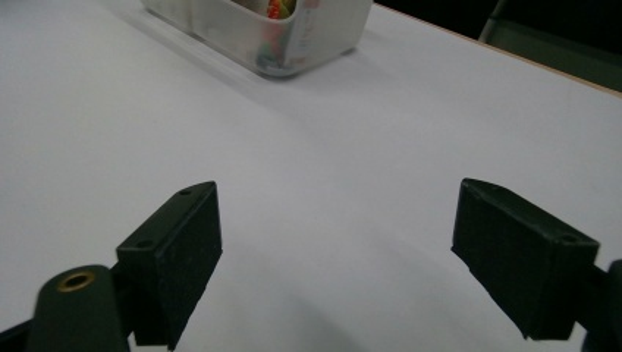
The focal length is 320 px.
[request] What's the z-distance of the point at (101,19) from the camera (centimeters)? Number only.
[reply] 31.5
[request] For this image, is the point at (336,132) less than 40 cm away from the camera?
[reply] yes
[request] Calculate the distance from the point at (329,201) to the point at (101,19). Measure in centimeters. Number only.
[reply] 30.7
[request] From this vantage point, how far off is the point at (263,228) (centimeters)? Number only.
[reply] 16.5
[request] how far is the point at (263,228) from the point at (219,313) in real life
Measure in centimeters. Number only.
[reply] 4.6
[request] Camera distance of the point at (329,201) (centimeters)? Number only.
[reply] 18.3
